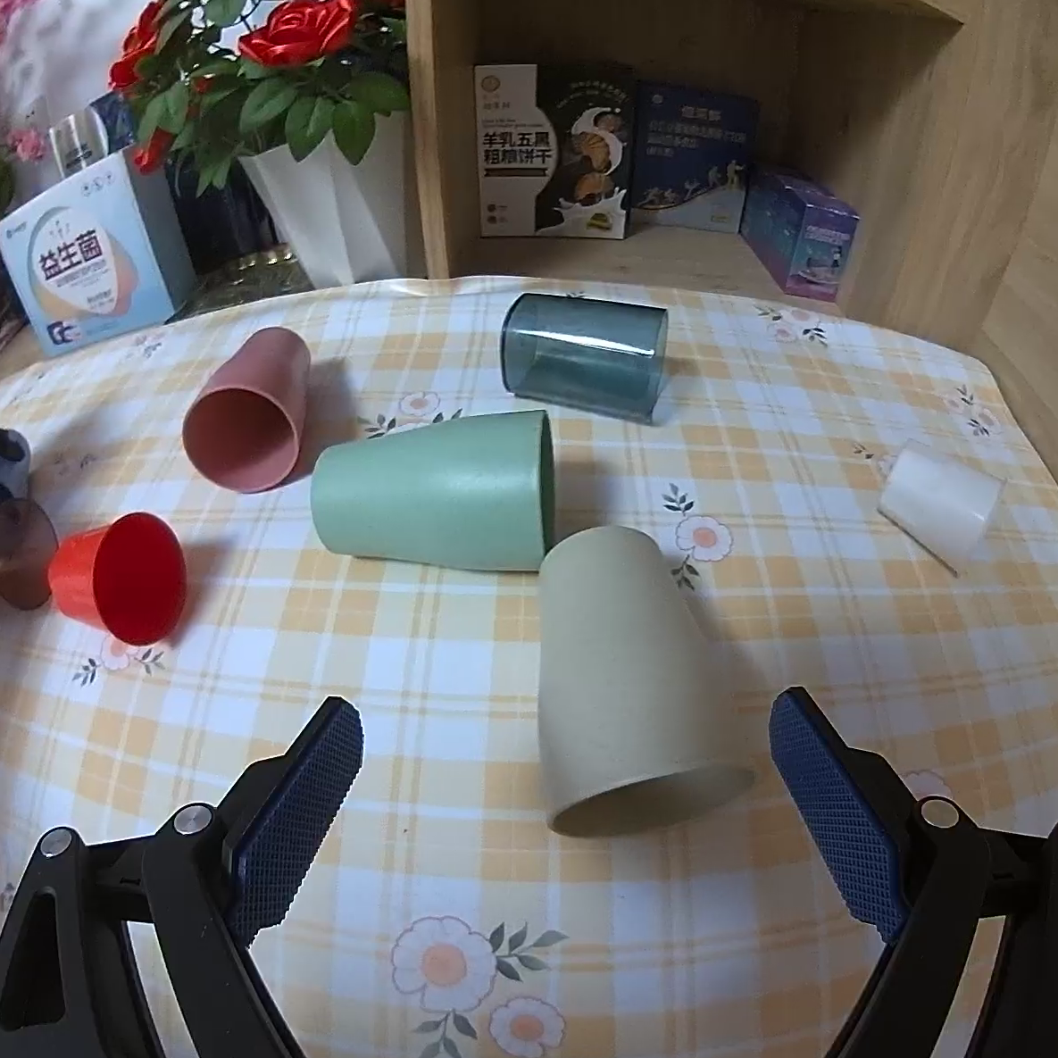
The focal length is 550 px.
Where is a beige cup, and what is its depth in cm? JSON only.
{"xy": [641, 747], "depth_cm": 14.7}
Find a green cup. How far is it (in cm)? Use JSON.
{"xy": [458, 494], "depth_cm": 21.8}
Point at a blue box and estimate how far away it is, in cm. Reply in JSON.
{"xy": [695, 139], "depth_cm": 52.3}
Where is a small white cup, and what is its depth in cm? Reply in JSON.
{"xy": [938, 498], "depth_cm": 25.0}
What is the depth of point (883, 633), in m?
0.248
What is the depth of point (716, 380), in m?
0.369
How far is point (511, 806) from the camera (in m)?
0.198
